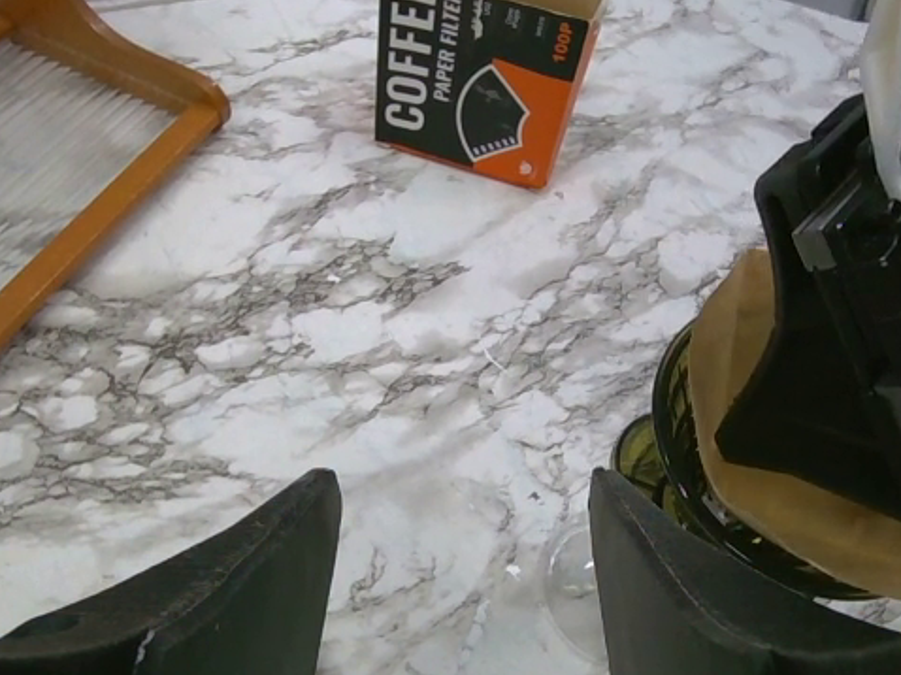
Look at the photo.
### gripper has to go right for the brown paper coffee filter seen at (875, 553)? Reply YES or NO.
YES

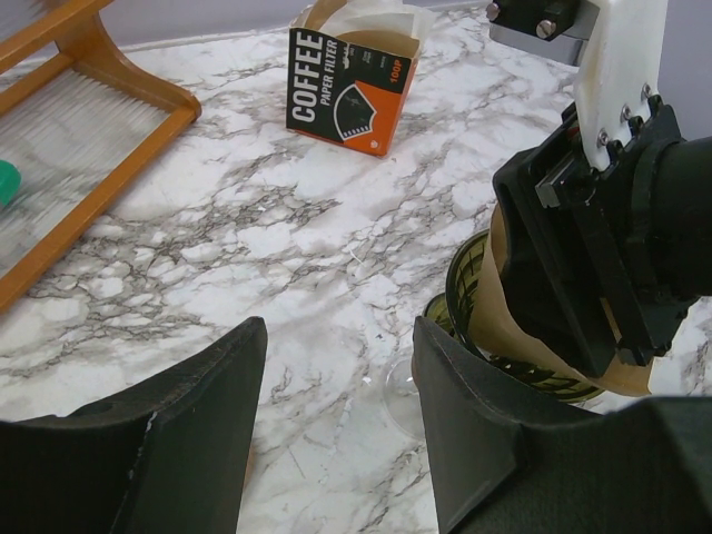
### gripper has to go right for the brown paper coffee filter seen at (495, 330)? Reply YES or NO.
YES

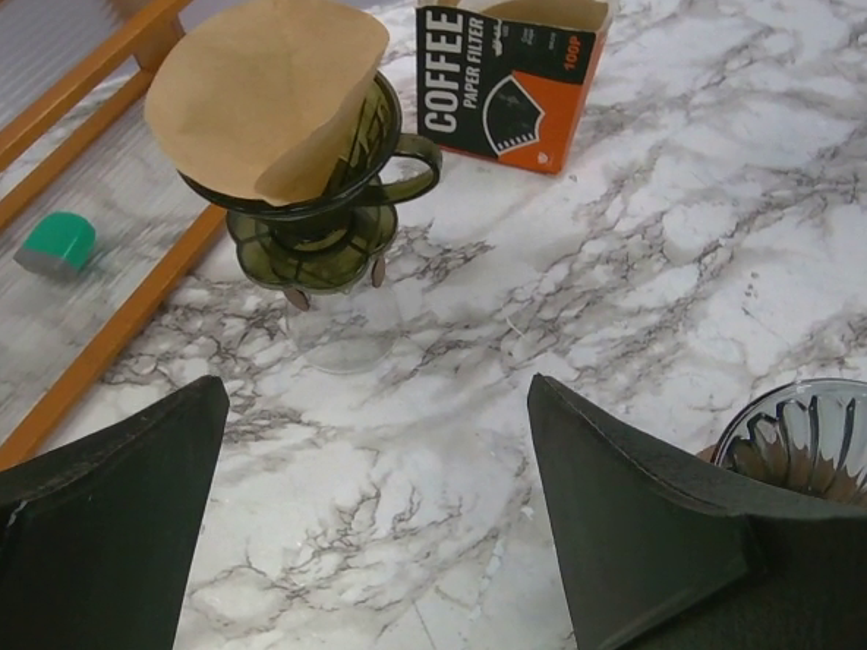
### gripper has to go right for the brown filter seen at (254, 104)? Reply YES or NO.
NO

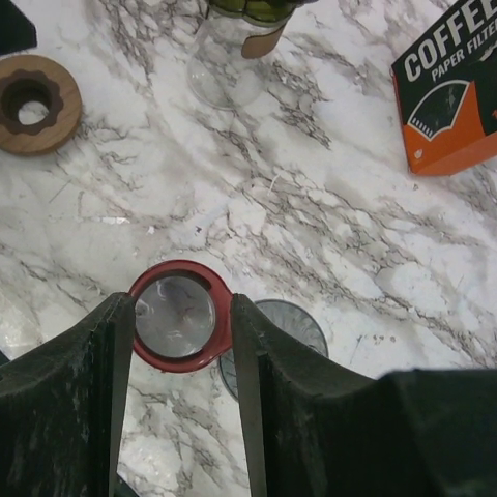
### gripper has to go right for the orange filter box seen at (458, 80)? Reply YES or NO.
YES

